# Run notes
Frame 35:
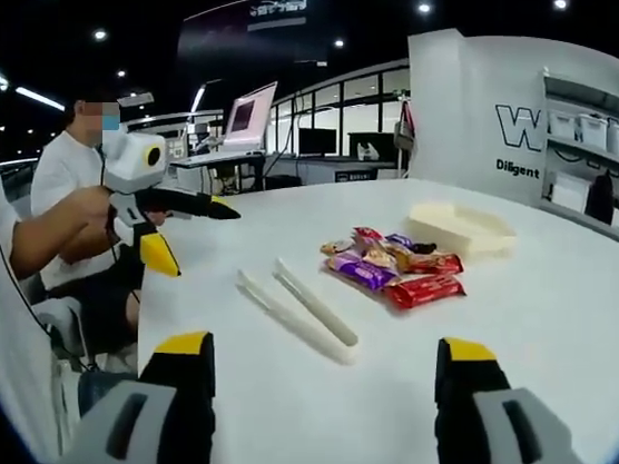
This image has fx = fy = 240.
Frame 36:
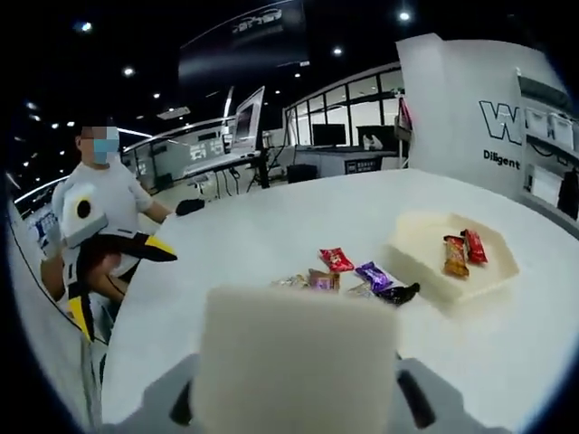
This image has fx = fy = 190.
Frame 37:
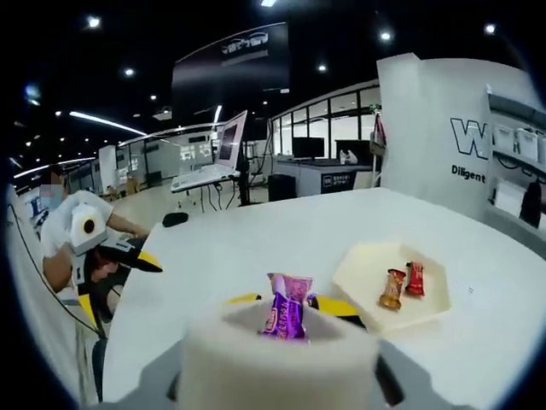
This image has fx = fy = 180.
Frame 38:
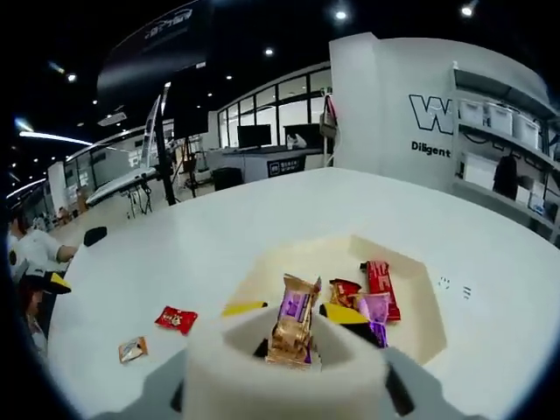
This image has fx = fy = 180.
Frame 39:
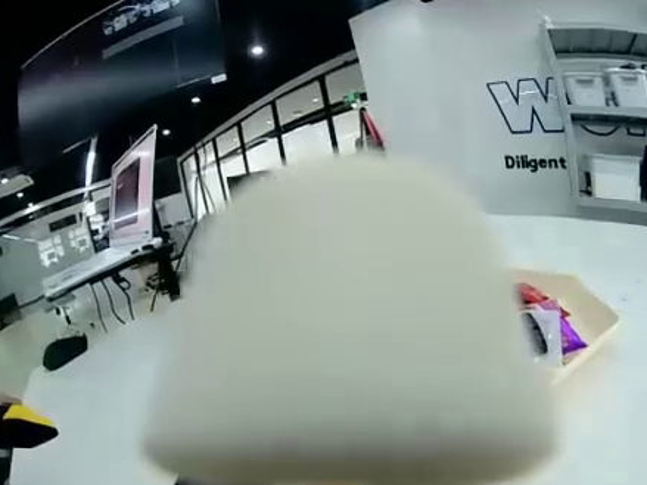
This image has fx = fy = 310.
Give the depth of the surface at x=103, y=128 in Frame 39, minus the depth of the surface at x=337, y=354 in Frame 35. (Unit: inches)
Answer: 14.9
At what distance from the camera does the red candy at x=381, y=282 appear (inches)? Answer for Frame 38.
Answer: 6.7
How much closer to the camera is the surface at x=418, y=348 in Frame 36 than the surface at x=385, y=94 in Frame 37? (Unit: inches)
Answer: 68.3
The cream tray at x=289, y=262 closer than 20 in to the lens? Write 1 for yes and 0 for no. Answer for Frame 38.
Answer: 1
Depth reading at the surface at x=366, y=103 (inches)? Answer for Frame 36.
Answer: 125.2
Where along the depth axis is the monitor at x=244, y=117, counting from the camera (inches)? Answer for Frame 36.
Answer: 25.4
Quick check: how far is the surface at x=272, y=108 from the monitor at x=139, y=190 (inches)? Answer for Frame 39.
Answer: 164.0
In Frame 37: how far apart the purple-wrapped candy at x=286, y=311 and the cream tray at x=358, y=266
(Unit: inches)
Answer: 8.9
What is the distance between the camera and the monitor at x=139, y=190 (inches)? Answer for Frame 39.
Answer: 22.7
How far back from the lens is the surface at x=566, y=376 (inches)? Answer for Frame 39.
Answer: 6.9
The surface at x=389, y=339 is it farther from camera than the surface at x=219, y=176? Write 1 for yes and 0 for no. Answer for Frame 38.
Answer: 0
